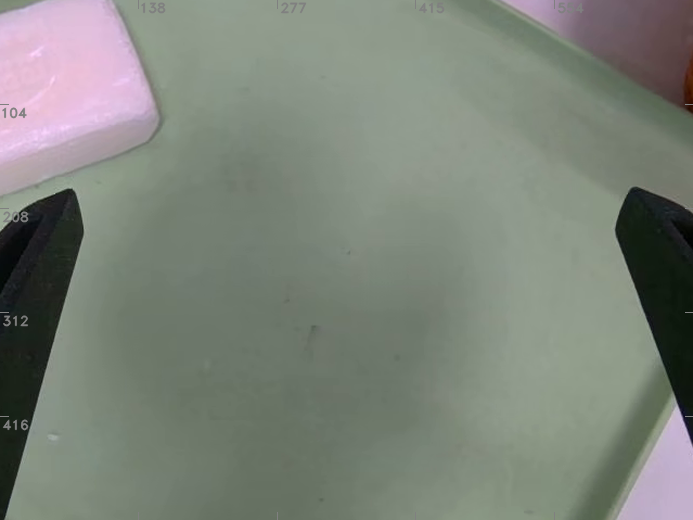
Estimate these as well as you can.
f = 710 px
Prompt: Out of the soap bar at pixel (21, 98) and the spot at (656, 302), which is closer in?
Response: the spot at (656, 302)

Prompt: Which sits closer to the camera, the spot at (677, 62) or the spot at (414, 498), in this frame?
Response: the spot at (414, 498)

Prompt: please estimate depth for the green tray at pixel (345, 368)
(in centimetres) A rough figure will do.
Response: roughly 24 centimeters

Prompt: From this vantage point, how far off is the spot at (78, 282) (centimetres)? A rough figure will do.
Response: roughly 24 centimeters

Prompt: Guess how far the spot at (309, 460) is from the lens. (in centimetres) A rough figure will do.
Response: roughly 23 centimeters

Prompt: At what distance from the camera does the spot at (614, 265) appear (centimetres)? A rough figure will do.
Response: roughly 27 centimeters

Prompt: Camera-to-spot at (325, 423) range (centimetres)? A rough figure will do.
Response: roughly 23 centimeters

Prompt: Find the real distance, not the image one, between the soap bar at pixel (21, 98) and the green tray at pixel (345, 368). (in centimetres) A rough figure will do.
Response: roughly 15 centimeters

